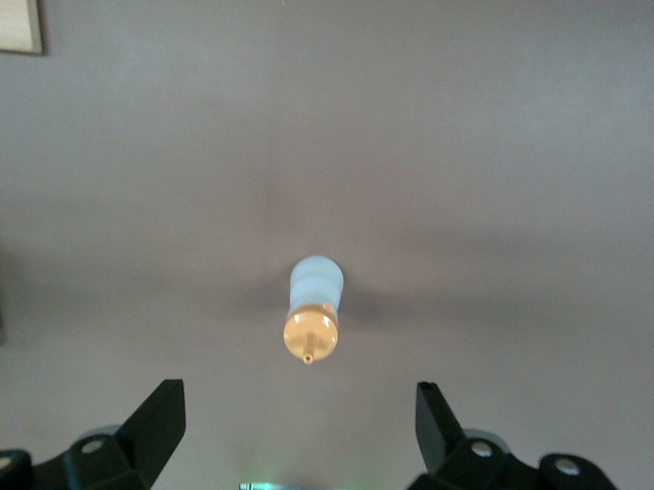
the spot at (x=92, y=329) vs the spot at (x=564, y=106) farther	the spot at (x=92, y=329)
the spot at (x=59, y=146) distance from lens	19.3 inches
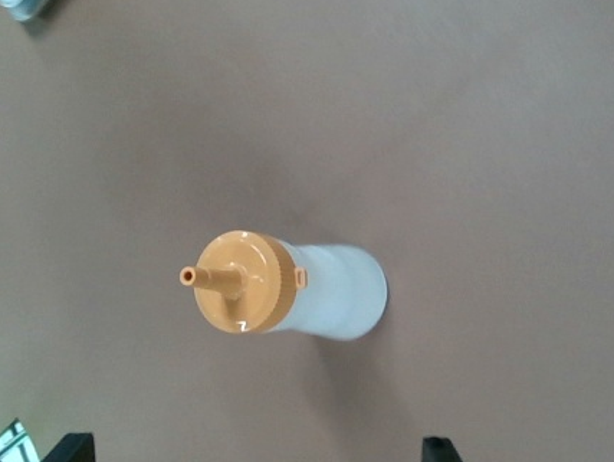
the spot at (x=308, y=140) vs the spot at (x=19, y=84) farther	the spot at (x=19, y=84)
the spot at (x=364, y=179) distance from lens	17.0 inches
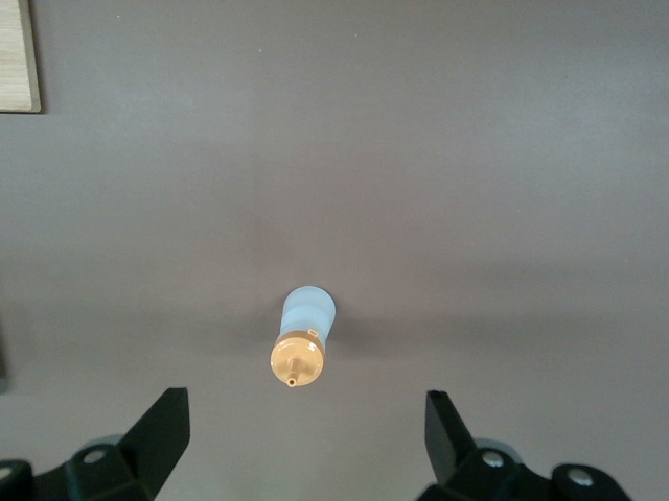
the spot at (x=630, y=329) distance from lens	21.9 inches
